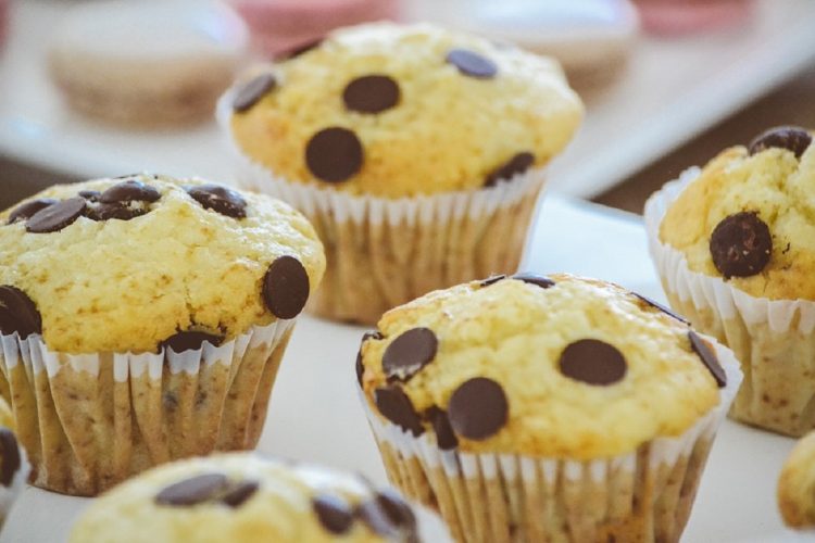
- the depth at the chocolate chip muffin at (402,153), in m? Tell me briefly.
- Maybe 0.376 meters.
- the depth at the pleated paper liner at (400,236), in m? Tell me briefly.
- The depth is 0.384 meters.
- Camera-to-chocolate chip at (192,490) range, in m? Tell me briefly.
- Looks like 0.256 meters.
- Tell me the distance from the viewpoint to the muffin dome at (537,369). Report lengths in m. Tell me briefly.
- About 0.297 meters from the camera.
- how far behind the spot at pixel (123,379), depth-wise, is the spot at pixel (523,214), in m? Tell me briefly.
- The spot at pixel (523,214) is farther by 0.073 meters.
